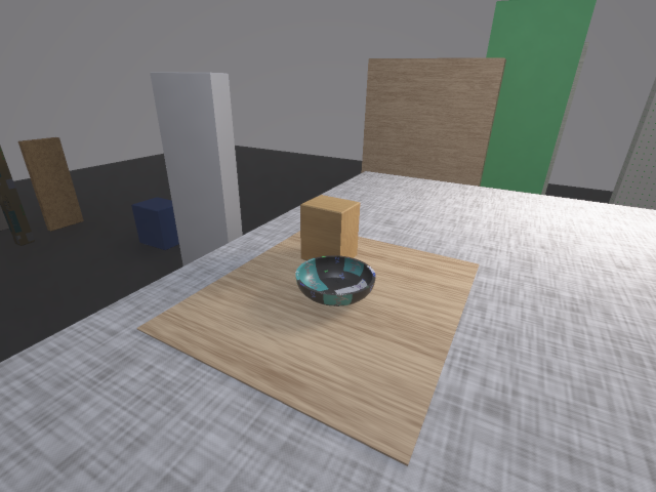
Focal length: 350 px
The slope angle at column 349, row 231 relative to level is 90°.
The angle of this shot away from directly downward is 65°.
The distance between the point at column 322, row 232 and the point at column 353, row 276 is 7.3 centimetres.
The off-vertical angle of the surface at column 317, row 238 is 0°.
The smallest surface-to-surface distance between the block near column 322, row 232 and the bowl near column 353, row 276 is 0.9 centimetres.
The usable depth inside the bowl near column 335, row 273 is 2.3 centimetres.
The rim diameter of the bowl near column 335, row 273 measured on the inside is 8.9 centimetres.
